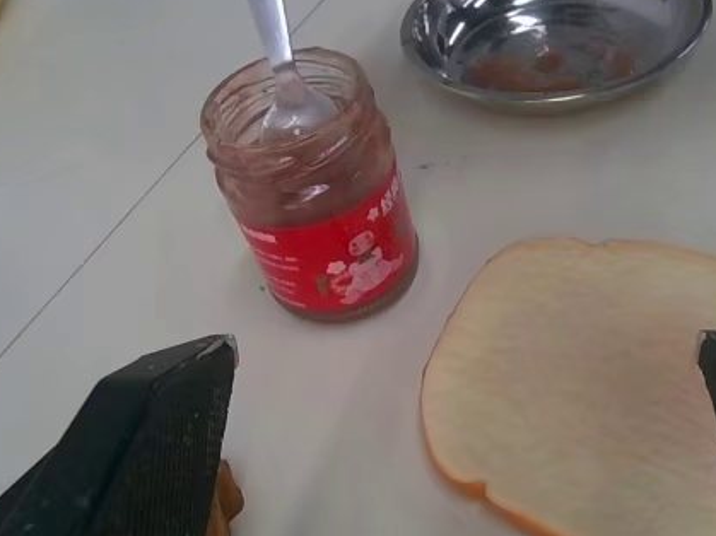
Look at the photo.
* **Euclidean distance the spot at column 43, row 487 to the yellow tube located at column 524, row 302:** Not in the image
* **distant one of the jam located at column 313, row 186, the spot at column 602, row 490:** The jam located at column 313, row 186
